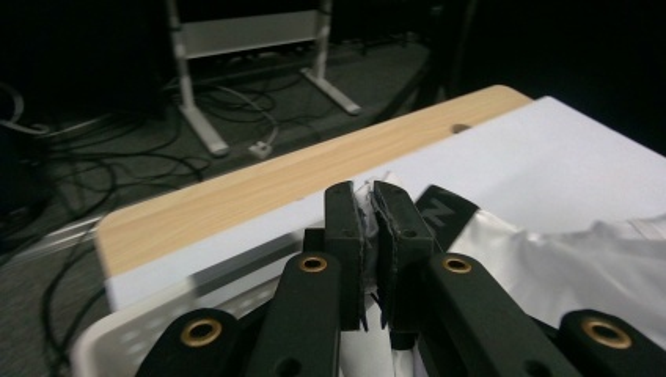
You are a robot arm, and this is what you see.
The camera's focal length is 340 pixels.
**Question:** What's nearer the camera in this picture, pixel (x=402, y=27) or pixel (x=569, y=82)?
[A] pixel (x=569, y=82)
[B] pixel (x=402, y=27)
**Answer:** A

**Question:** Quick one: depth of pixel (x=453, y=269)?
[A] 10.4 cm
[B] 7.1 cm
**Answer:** B

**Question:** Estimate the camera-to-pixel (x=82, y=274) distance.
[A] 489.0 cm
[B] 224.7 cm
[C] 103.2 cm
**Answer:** C

